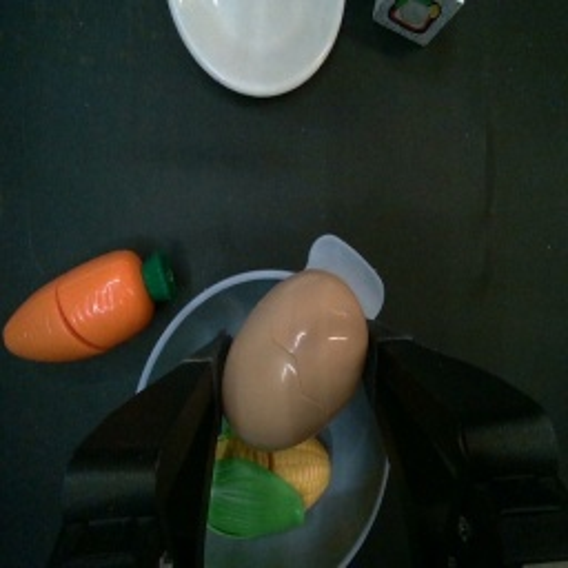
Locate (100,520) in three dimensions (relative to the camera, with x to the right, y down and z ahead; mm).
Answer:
(-37, 35, 69)

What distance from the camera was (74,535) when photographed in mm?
68

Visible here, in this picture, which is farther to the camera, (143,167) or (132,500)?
(143,167)

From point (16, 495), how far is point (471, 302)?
0.29 metres

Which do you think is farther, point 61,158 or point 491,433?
point 61,158

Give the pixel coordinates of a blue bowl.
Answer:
(194, 327)

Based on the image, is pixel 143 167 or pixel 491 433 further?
pixel 143 167

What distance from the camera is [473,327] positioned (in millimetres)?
232

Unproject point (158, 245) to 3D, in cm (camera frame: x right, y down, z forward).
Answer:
(-7.3, -1.8, 19.9)

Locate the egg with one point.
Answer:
(296, 364)

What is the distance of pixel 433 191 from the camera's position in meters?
0.22

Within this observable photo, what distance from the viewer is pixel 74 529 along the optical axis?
6.8 cm

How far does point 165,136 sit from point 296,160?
0.08 meters

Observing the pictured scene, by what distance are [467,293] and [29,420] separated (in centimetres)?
27.2

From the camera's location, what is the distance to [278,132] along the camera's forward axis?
8.09 inches

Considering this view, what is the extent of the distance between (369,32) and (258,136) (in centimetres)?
8.3

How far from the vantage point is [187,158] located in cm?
19.9

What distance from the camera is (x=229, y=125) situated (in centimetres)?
20.2

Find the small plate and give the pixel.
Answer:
(258, 41)

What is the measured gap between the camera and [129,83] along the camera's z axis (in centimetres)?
19.3
